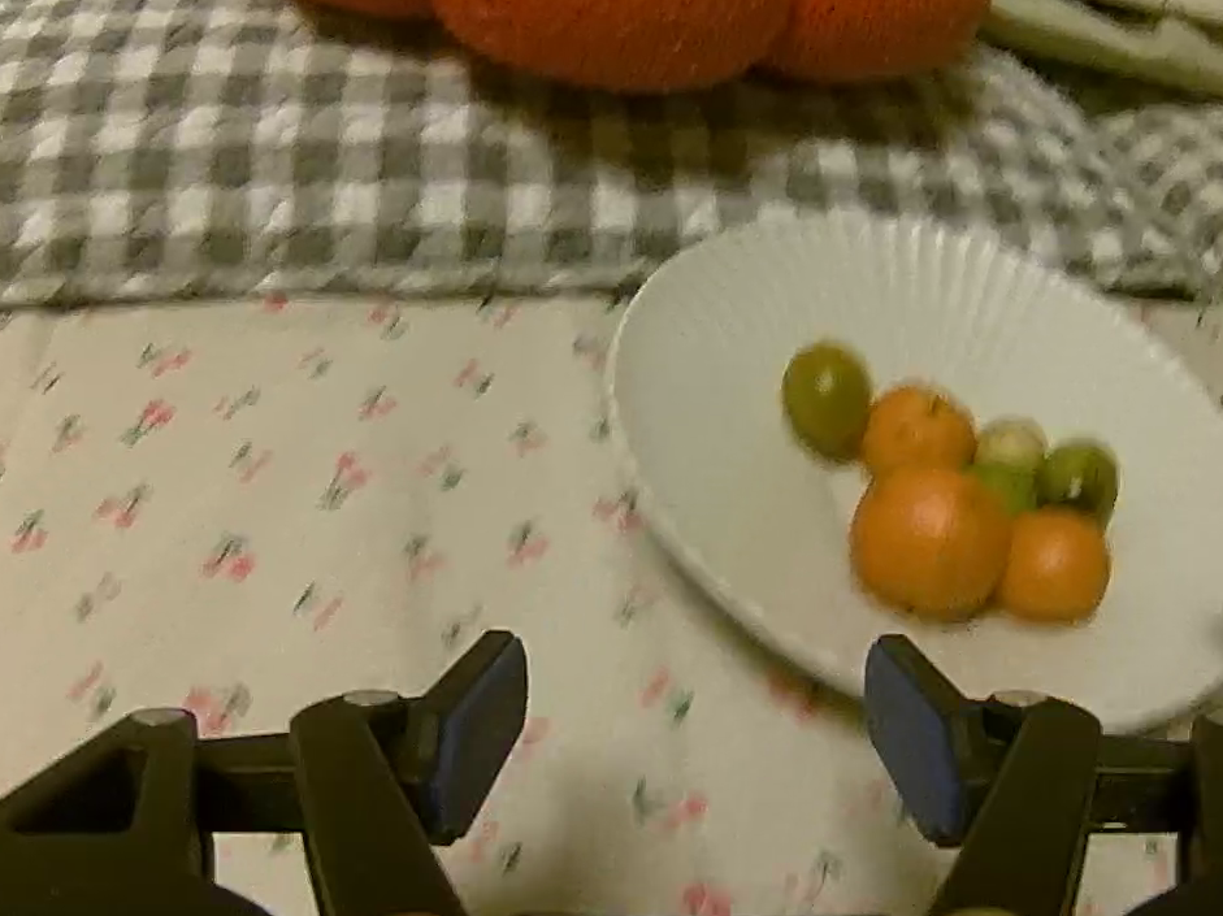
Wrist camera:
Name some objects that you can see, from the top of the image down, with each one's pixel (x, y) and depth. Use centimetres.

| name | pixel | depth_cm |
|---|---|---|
| green fruit | [825, 393] | 29.4 |
| orange fruit | [909, 425] | 29.1 |
| green fruit | [1018, 443] | 29.8 |
| green fruit | [1083, 476] | 28.2 |
| green fruit | [1015, 487] | 28.1 |
| orange fruit | [929, 542] | 23.5 |
| orange fruit | [1057, 568] | 24.9 |

